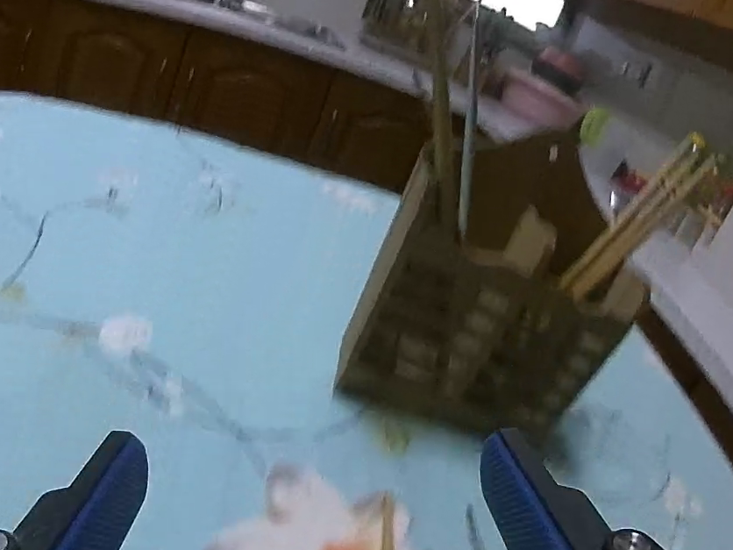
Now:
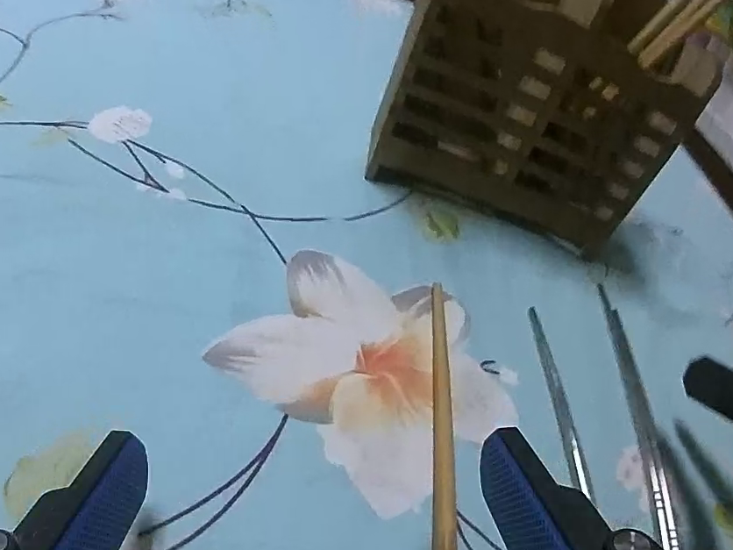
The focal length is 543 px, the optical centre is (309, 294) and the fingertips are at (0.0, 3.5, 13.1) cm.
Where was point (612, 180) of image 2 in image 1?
[546, 392]
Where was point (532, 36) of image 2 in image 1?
[481, 283]
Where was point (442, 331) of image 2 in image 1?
[390, 530]
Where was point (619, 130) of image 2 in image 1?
[552, 354]
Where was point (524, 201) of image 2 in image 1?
[468, 414]
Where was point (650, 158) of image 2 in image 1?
[580, 371]
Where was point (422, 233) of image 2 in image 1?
[378, 444]
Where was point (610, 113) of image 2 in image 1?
[545, 341]
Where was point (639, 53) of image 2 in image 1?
[575, 283]
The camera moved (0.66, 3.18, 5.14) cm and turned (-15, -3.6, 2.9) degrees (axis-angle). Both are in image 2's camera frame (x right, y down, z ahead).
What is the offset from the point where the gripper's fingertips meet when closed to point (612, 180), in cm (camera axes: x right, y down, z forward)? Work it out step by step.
Match in image 1: (546, 392)
Lens distortion: too large to triangulate
Depth ~ 24.4 cm
Right of the camera ~ 15.7 cm
Down from the camera ~ -5.9 cm
From the fingertips = (right, down, depth) - fingertips = (15.7, -5.9, 24.4) - (0.0, 3.5, 13.1) = (15.7, -9.4, 11.3) cm
Between the fingers? no
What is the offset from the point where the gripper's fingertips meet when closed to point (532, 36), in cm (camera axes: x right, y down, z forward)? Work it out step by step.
Match in image 1: (481, 283)
Lens distortion: too large to triangulate
Depth ~ 19.9 cm
Right of the camera ~ 9.6 cm
Down from the camera ~ -11.0 cm
From the fingertips = (right, down, depth) - fingertips = (9.6, -11.0, 19.9) - (0.0, 3.5, 13.1) = (9.6, -14.5, 6.8) cm
Between the fingers? no
